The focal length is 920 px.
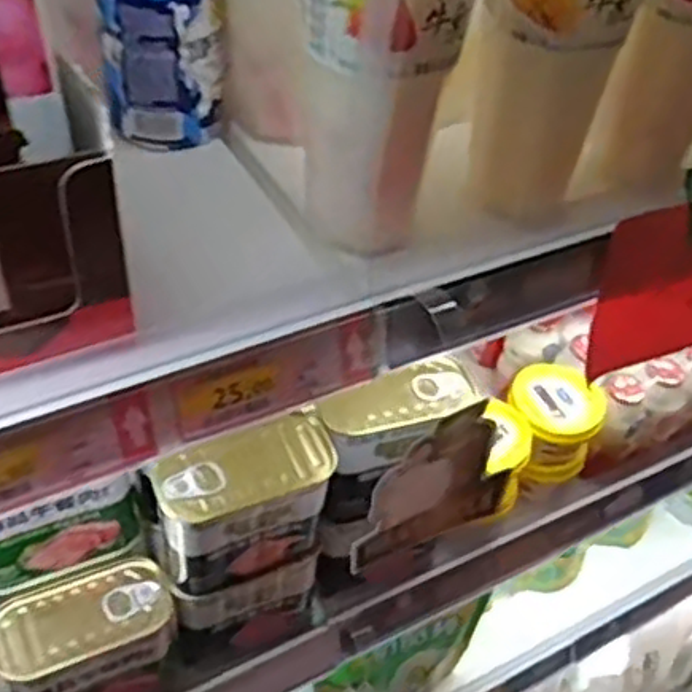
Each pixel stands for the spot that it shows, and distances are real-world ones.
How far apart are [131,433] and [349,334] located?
10.7cm

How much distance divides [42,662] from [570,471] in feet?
1.341

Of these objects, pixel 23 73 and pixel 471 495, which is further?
pixel 471 495

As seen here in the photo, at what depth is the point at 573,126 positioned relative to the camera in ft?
1.547

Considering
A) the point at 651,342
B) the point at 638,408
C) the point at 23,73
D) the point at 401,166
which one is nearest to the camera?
the point at 23,73

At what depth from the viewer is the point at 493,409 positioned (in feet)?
2.174

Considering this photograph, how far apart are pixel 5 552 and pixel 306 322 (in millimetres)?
236

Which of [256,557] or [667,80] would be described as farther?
[256,557]

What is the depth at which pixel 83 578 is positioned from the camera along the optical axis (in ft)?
1.833

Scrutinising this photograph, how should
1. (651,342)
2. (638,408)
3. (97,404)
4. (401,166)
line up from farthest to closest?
(638,408)
(651,342)
(401,166)
(97,404)

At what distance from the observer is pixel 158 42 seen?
1.512 feet

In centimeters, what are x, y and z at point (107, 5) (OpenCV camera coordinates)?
(-11.6, -16.6, 45.4)

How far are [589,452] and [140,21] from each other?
0.472m

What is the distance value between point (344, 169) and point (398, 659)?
0.536 m

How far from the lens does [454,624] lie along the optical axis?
847 millimetres

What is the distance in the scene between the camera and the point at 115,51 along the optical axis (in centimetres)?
47.2

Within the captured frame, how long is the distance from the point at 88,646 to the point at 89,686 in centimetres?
3.4

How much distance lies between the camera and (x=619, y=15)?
40.0 cm

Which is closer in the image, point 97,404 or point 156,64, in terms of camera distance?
point 97,404

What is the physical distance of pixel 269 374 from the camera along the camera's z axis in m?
0.414

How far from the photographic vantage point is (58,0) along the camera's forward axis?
19.89 inches

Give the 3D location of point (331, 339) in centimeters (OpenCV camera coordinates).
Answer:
(-0.6, -0.3, 42.4)

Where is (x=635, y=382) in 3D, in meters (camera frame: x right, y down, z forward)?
(0.223, 0.028, 0.699)
